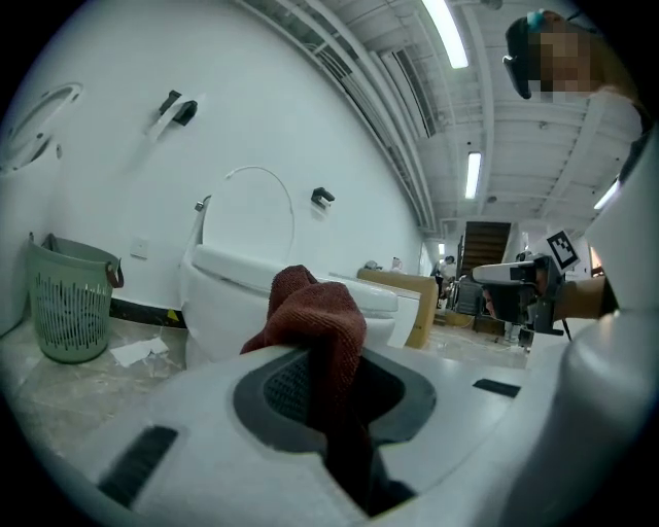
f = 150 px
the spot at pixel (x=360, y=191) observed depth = 1.7m
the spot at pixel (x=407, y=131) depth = 1.6m
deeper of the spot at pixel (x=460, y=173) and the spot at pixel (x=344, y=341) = The spot at pixel (x=460, y=173)
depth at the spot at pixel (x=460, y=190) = 2.5m
